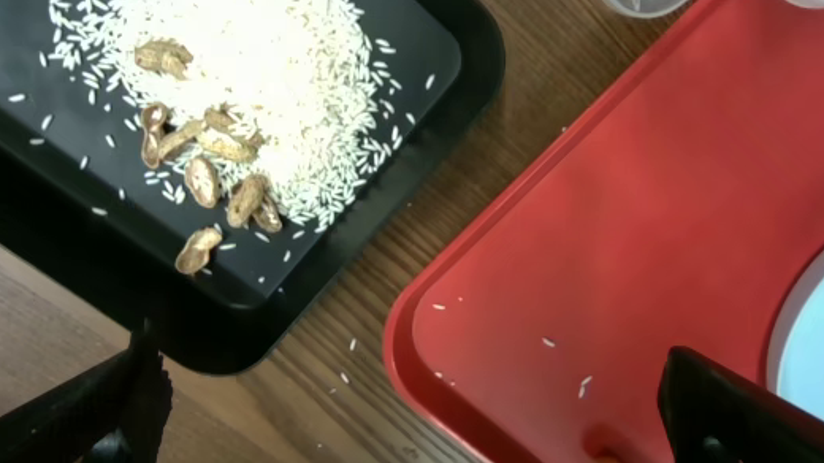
camera to the black tray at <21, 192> distance pls
In mm, please. Leave out the unit.
Answer: 219
How far does the arm still need to advance before the fingertips are even with the brown food scrap at <200, 173>? In mm, please. Leave out the unit.
Answer: 135
is the gripper right of the brown food scrap at <200, 173>
True or false?
Answer: true
is the black tray more right than the gripper fingers
True or false?
Answer: false
